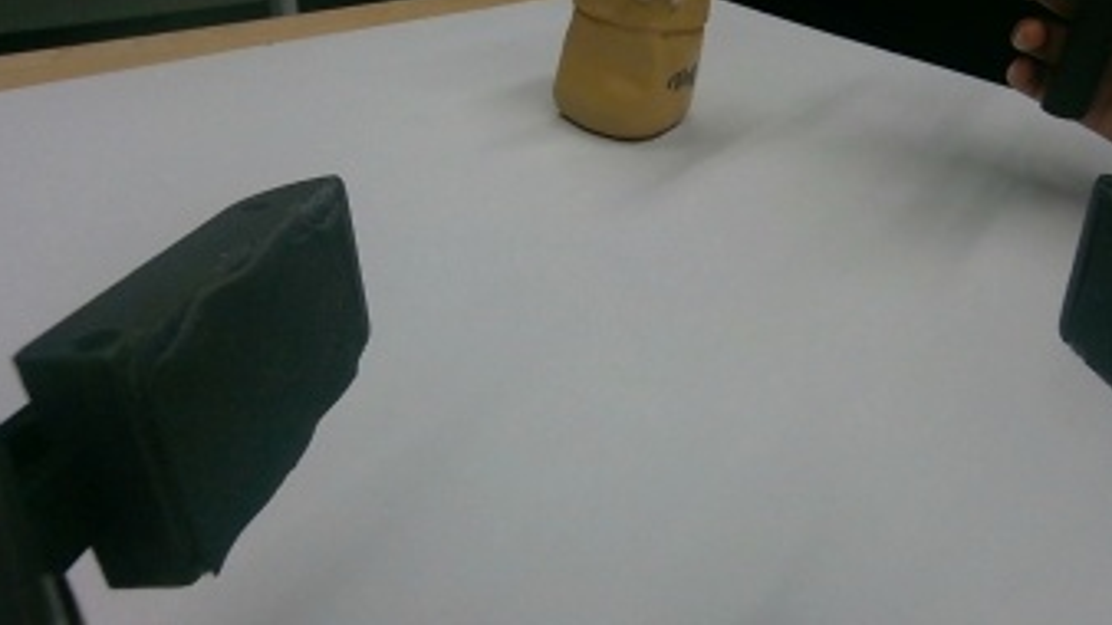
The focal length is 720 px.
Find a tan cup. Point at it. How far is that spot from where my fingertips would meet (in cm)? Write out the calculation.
Where the fingertips would meet: pixel (728, 243), depth ≈ 11.2 cm
Tan cup: pixel (633, 41), depth ≈ 35.8 cm
Ahead = object depth − fingertip depth = 35.8 − 11.2 = 24.6 cm
Right of the fingertips ≈ -2.6 cm
Down from the fingertips ≈ -9.7 cm
Total distance = √(ahead² + right² + down²) = √(24.6² + (-2.6)² + (-9.7)²) = 26.6 cm
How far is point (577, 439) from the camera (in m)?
0.208
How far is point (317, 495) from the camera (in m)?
0.179
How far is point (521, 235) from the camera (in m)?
0.295
